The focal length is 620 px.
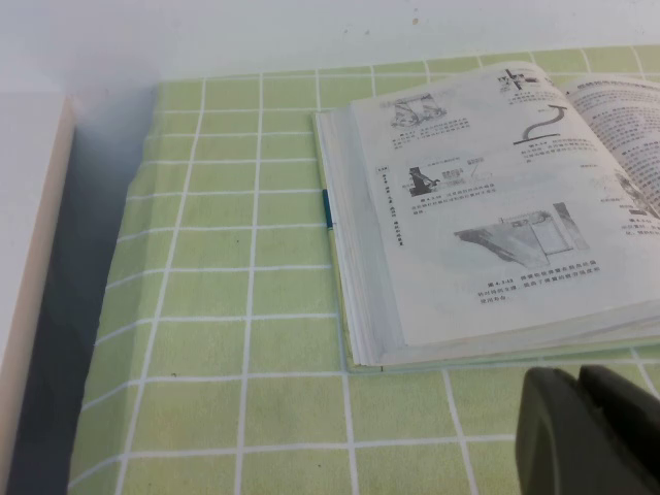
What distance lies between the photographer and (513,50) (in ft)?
2.031

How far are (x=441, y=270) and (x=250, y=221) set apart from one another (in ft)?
0.456

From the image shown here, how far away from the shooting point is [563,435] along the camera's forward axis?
86mm

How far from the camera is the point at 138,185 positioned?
0.459m

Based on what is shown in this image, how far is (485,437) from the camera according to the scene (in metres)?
0.288

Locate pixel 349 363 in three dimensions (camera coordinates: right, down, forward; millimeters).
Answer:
(12, 55, 322)

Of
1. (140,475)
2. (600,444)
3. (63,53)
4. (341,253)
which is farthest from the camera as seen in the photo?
(63,53)

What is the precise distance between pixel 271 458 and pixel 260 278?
0.121m

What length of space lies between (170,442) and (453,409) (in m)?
0.134

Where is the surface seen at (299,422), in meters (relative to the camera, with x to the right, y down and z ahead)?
(-0.013, 0.079, 0.297)

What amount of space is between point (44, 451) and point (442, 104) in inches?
19.97

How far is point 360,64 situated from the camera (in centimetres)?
60.3

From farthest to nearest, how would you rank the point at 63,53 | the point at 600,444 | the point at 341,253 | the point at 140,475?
the point at 63,53 > the point at 341,253 > the point at 140,475 > the point at 600,444

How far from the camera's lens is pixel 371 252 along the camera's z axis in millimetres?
379

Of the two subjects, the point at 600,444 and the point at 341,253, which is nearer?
the point at 600,444

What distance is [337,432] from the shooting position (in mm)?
292

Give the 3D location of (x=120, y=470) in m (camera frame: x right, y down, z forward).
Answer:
(-0.092, 0.096, 0.282)

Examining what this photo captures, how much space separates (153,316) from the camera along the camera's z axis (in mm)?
353

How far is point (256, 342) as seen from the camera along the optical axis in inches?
13.20

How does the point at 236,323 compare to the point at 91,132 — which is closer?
the point at 236,323

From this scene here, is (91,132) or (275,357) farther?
(91,132)

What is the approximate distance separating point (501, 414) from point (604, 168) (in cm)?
18.5

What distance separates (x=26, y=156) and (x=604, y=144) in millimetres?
448
